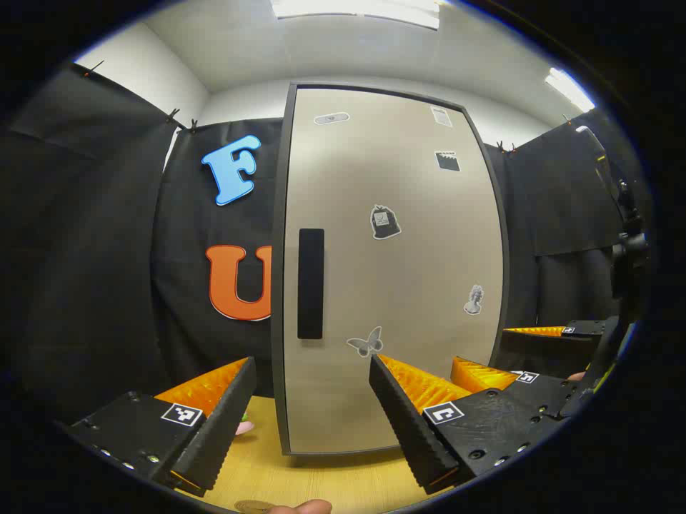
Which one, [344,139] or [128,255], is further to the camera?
[128,255]

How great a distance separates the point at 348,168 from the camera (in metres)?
0.30

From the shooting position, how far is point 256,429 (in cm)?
43.3

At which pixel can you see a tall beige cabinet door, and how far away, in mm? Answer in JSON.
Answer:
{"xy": [405, 285], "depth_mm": 298}

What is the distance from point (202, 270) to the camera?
0.68m

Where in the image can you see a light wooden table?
(319,478)

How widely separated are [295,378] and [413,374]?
217 millimetres

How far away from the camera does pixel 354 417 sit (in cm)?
27.3

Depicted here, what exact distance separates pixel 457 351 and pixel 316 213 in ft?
1.04

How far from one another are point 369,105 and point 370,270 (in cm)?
33.1

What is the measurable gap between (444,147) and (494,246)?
0.21 meters

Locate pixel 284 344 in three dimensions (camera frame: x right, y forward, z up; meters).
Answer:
(-0.074, 0.272, -0.131)

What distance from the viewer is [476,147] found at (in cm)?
34.1

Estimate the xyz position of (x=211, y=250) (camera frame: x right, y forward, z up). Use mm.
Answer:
(-449, 694, 28)

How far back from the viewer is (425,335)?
0.30m

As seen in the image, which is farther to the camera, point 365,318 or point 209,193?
point 209,193

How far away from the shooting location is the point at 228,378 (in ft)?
0.33

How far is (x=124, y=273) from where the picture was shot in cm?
49.8
